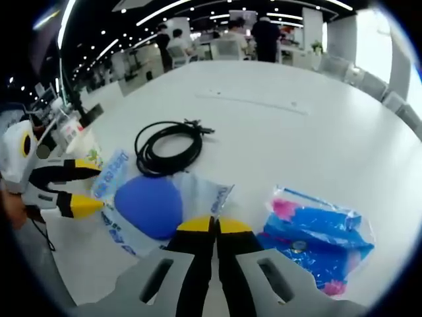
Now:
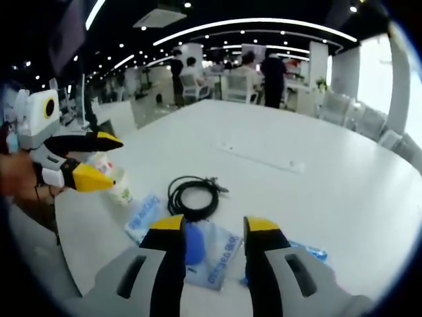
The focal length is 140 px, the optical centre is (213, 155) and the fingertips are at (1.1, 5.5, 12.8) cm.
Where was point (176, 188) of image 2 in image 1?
[146, 141]
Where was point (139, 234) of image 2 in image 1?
[105, 200]
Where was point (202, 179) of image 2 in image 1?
[180, 123]
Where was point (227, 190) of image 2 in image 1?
[213, 130]
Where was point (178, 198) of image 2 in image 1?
[149, 150]
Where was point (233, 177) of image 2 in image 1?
[221, 120]
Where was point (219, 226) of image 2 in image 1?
[203, 178]
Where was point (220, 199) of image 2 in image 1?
[204, 143]
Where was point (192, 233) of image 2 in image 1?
[164, 190]
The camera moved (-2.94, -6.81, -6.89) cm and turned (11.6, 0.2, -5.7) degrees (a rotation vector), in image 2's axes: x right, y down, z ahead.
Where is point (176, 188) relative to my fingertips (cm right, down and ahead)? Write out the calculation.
Match in image 1: (146, 141)
Lens distortion: too large to triangulate
Depth ≈ 30.1 cm
Right of the camera ≈ -8.4 cm
Down from the camera ≈ 7.3 cm
From the fingertips = (right, down, depth) - fingertips = (-8.4, 7.3, 30.1) - (1.1, 5.5, 12.8) = (-9.5, 1.8, 17.3) cm
Between the fingers? no
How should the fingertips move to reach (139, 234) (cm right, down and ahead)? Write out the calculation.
Match in image 1: (105, 200)
Lens distortion: too large to triangulate
Depth ≈ 20.8 cm
Right of the camera ≈ -14.0 cm
Down from the camera ≈ 14.8 cm
From the fingertips = (right, down, depth) - fingertips = (-14.0, 14.8, 20.8) - (1.1, 5.5, 12.8) = (-15.1, 9.3, 8.0) cm
Between the fingers? no
